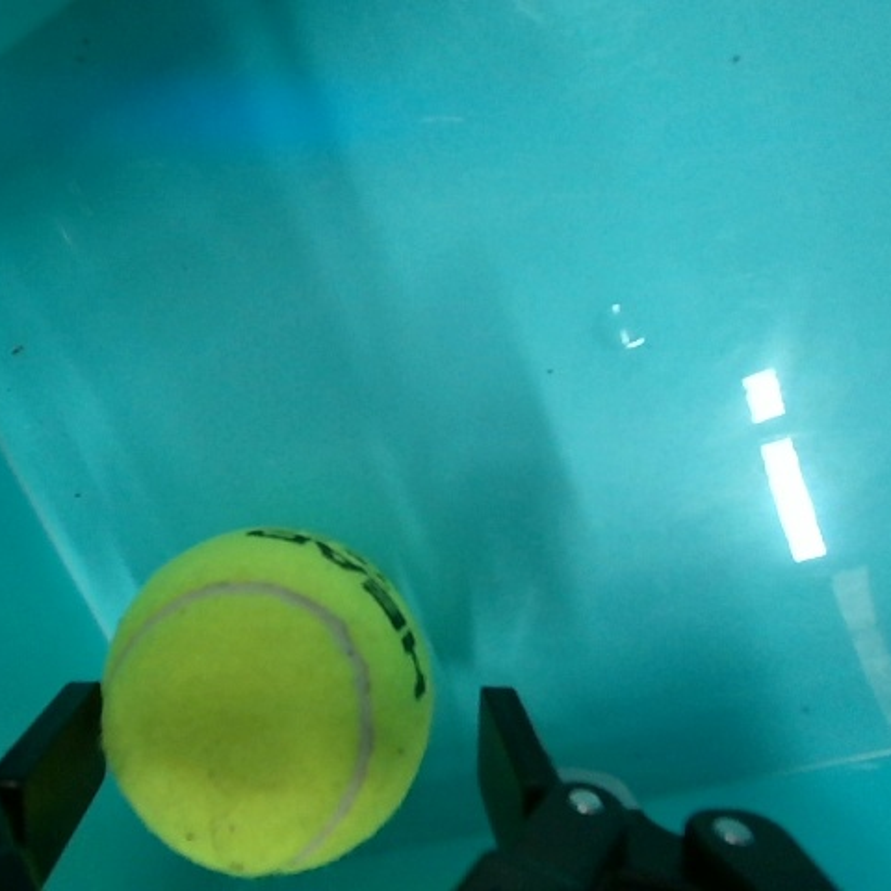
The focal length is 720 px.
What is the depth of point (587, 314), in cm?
14.6
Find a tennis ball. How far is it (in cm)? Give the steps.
Pixel: (268, 726)
Endpoints: (103, 702), (433, 702)
Span in the image = 433 − 103 = 330 px
Real span ≈ 6.3 cm
Depth = focal length × real span / span in the image = 720 × 6.3 / 330 = 13.7 cm
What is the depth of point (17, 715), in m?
0.17
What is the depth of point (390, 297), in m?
0.15
